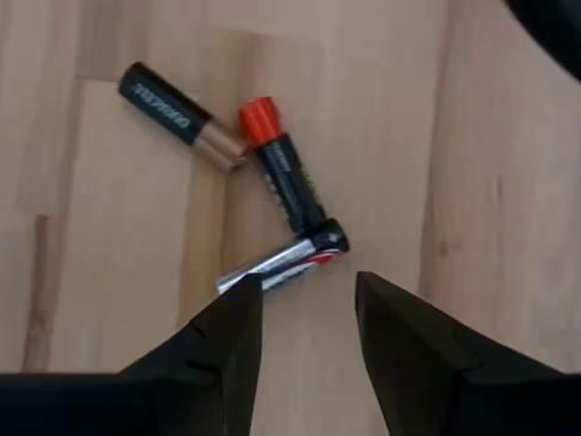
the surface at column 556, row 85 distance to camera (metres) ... 0.166
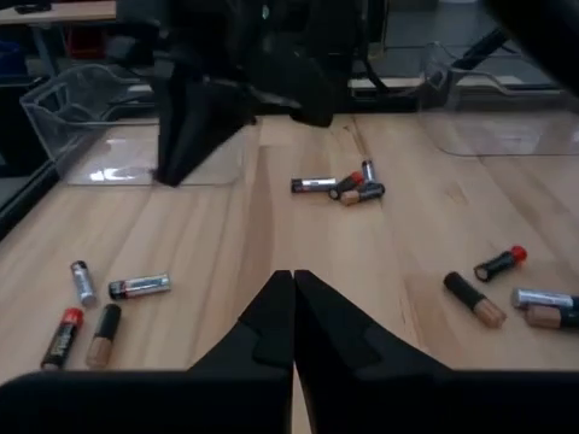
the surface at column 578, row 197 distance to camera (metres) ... 0.434
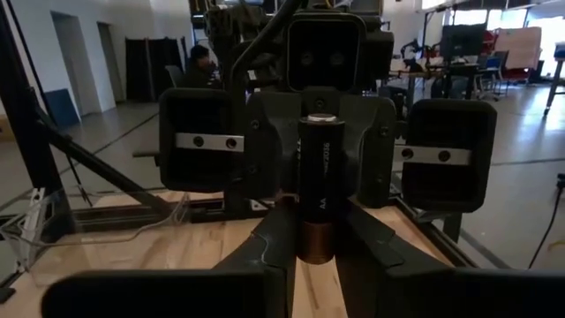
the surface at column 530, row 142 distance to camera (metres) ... 3.578
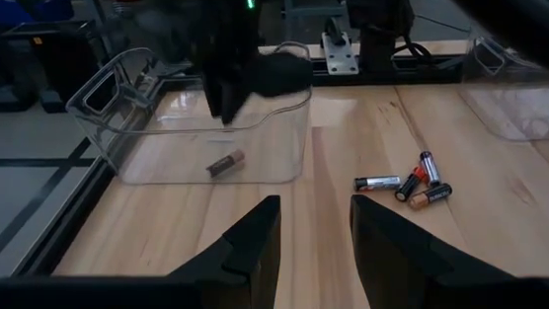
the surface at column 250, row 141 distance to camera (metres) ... 0.338
